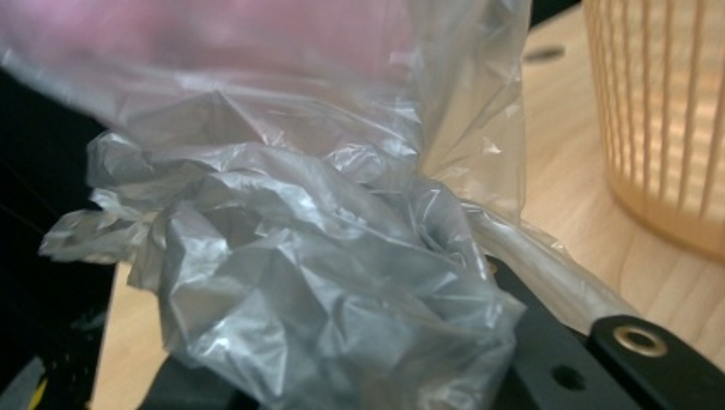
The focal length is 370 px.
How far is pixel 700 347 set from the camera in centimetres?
16.2

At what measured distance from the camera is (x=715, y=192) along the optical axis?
17.5 cm

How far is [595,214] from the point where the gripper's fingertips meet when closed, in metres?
0.19

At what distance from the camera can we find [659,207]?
20.4 cm

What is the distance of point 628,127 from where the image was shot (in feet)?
0.64

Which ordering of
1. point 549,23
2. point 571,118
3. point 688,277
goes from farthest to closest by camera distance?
point 549,23 > point 571,118 > point 688,277

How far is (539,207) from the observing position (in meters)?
0.26

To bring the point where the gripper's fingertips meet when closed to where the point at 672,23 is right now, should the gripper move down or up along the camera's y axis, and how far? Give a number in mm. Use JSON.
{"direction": "up", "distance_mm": 82}

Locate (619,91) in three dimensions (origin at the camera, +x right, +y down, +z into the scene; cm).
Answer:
(12.9, -5.7, 18.5)

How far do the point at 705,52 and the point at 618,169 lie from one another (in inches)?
3.30

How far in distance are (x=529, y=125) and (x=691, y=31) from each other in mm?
197

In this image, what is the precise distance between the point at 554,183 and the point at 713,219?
0.317 ft

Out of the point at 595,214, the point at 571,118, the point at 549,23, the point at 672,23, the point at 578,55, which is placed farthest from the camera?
the point at 549,23

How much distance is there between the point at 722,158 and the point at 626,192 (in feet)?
0.19

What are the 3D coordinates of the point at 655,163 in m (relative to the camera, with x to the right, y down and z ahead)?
(0.152, -0.022, 0.191)

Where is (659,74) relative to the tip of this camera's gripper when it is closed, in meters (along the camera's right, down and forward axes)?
(0.124, -0.066, 0.052)

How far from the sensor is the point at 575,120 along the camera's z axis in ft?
1.08

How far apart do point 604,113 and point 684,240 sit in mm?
81

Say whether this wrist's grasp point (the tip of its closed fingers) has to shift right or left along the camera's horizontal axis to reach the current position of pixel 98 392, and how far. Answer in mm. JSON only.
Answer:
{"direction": "left", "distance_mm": 189}

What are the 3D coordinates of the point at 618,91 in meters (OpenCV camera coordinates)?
(0.129, -0.058, 0.186)

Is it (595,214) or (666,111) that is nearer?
(666,111)

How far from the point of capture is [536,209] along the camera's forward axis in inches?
10.07

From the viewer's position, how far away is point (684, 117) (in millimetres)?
167

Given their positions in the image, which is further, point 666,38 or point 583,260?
point 583,260

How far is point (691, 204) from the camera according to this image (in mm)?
187

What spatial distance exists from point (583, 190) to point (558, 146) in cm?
6.2
